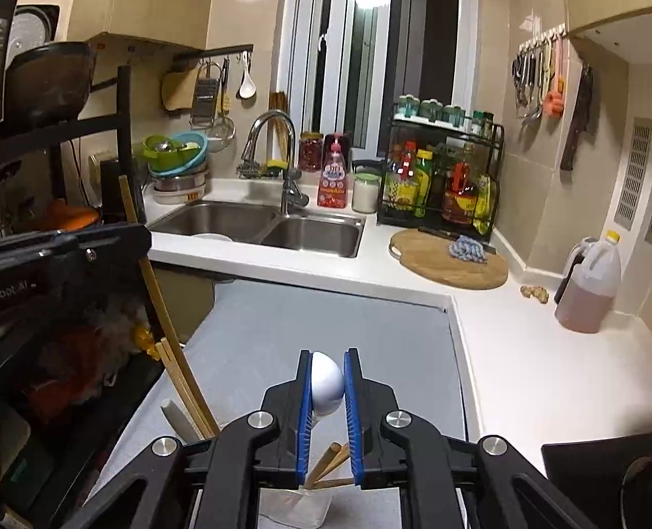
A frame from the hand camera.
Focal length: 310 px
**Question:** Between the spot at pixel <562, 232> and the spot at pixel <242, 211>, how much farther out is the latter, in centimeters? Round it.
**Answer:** about 52 cm

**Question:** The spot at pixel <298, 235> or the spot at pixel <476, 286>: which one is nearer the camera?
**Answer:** the spot at pixel <476, 286>

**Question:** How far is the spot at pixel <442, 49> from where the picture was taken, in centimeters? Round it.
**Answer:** about 94 cm

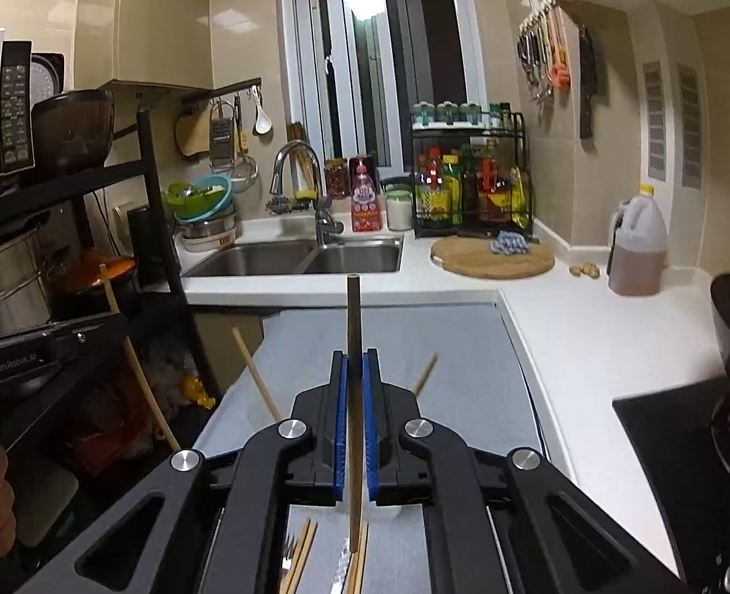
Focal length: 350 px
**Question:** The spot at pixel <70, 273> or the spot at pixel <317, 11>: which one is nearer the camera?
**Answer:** the spot at pixel <70, 273>

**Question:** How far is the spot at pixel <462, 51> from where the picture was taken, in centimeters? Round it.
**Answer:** about 103 cm

